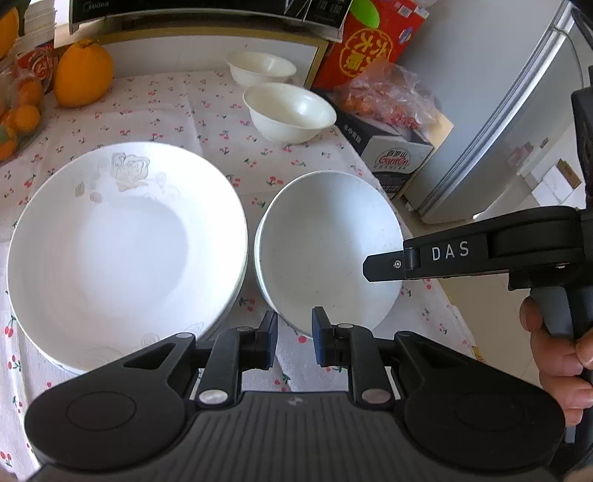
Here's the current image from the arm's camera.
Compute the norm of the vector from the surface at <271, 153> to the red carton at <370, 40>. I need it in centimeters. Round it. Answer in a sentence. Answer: Between the surface at <271, 153> and the red carton at <370, 40>, the distance is 53 cm.
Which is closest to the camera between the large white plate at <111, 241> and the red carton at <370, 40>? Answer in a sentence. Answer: Of the red carton at <370, 40> and the large white plate at <111, 241>, the one nearer the lens is the large white plate.
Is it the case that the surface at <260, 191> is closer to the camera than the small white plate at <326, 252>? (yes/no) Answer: no
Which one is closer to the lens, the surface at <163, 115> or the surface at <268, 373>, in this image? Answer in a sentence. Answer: Of the surface at <163, 115> and the surface at <268, 373>, the shallower in depth is the surface at <268, 373>.
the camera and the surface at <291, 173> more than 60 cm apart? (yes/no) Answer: no
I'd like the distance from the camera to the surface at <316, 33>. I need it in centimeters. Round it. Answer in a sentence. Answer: The depth of the surface at <316, 33> is 44 cm.
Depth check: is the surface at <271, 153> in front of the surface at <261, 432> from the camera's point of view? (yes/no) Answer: no
